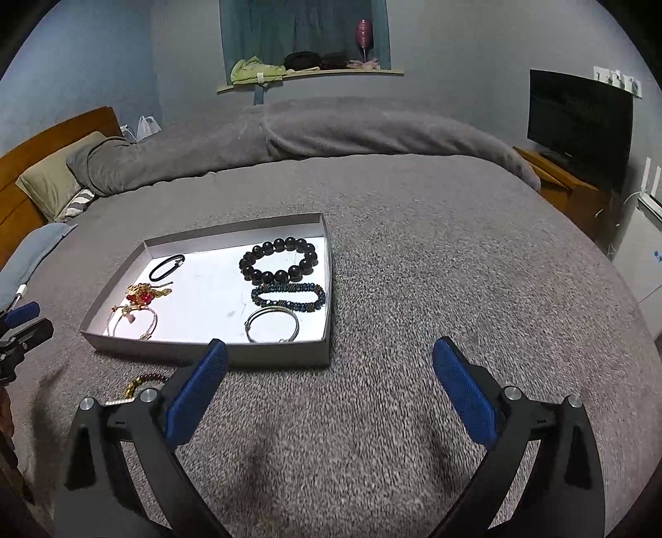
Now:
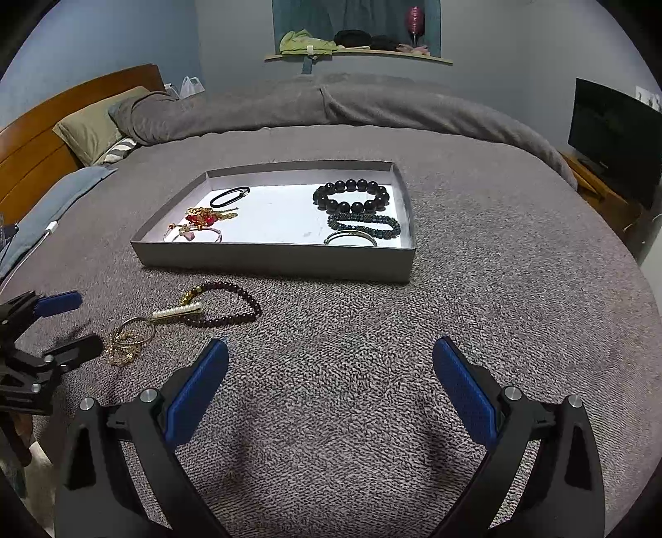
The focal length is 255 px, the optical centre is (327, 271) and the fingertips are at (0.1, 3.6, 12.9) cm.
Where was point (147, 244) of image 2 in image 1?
[93, 335]
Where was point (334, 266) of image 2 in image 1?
[251, 360]
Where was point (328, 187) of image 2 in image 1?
[255, 251]
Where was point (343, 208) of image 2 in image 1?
[266, 278]
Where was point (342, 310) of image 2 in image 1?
[259, 404]
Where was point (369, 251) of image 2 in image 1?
[281, 347]
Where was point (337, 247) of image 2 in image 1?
[250, 345]
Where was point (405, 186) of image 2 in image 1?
[333, 242]
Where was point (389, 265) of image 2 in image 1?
[303, 355]
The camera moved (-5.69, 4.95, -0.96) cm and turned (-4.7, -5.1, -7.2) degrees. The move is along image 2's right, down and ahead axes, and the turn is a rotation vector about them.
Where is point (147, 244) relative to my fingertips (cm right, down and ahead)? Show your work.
Same point in image 1: (93, 335)
Lens distortion: too large to triangulate
Depth by eye ≈ 21.7 cm
Right of the camera ≈ -18.8 cm
Down from the camera ≈ -2.8 cm
Offset = (right, down, depth) − fingertips = (-18.8, -2.8, 21.7) − (0.1, 3.6, 12.9) = (-18.9, -6.4, 8.8) cm
Would the fingertips close on that exact spot? no
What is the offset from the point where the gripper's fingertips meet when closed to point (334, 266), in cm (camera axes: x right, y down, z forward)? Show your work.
Same point in image 1: (251, 360)
Lens distortion: too large to triangulate
Depth by eye ≈ 20.3 cm
Right of the camera = (x − centre x) × depth / focal length = (334 − 327) × 20.3 / 255 = 0.6 cm
Down from the camera = (y − centre y) × depth / focal length = (266 − 271) × 20.3 / 255 = -0.4 cm
Offset = (right, down, depth) − fingertips = (0.6, -0.4, 20.3) − (0.1, 3.6, 12.9) = (0.5, -4.0, 7.4) cm
Would the fingertips close on that exact spot? no
